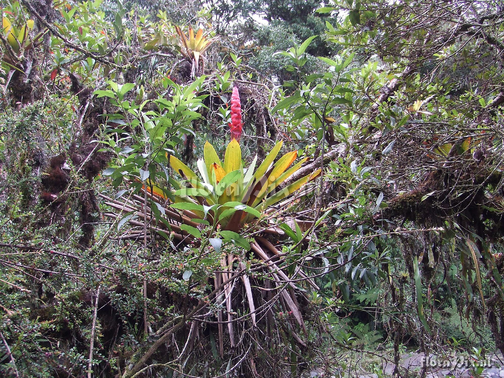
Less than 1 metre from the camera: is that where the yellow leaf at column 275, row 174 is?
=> no
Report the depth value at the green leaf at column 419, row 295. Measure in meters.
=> 1.92 metres
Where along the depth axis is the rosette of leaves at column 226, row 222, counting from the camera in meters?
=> 2.19 metres
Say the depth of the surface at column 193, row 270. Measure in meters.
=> 1.59 metres
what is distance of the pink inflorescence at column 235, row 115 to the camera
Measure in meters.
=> 2.55 metres
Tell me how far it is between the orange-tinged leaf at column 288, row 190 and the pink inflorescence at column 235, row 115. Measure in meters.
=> 0.63 metres
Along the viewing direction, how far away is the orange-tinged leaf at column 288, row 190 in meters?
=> 2.35 metres
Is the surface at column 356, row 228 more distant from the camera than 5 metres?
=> no
